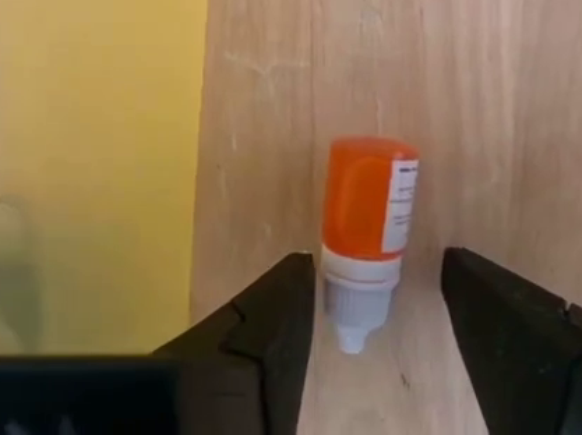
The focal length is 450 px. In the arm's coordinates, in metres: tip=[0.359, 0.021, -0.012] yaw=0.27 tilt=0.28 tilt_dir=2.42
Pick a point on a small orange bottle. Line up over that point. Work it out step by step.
Small orange bottle: at (371, 219)
Spot straight below the gripper: (382, 262)
Error right in the image ≈ -0.001 m
Error up in the image ≈ 0.015 m
Image right, in the arm's axes = (cos(yaw), sin(yaw)) = (cos(0.27), sin(0.27)) = (0.964, 0.267)
Image up, in the arm's axes = (-sin(yaw), cos(yaw)) = (-0.267, 0.964)
Move = error right × image right + error up × image up = -0.001 × (0.964, 0.267) + 0.015 × (-0.267, 0.964) = (-0.005, 0.014) m
Target = tip + move = (0.359, 0.021) + (-0.005, 0.014) = (0.354, 0.035) m
Distance to move = √((-0.005)² + 0.014²) = 0.015 m
Lined up before the move (within 0.02 m)? 0.015 < 0.02, so yes
